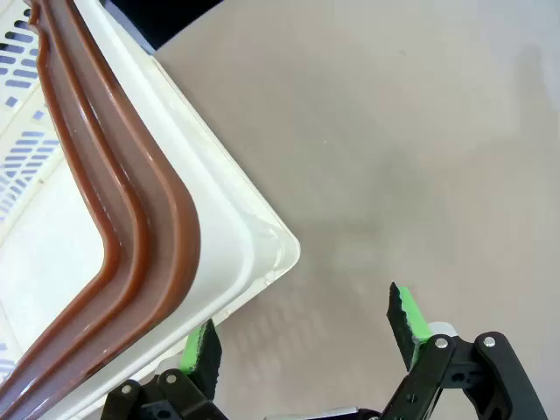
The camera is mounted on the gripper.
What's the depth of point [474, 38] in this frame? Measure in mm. Maybe 239 millimeters.
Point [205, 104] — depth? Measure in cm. I'd say 25.6 centimeters.
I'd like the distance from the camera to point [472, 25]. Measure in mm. Approximately 243 millimeters.
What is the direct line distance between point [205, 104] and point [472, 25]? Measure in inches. roughly 11.3 inches
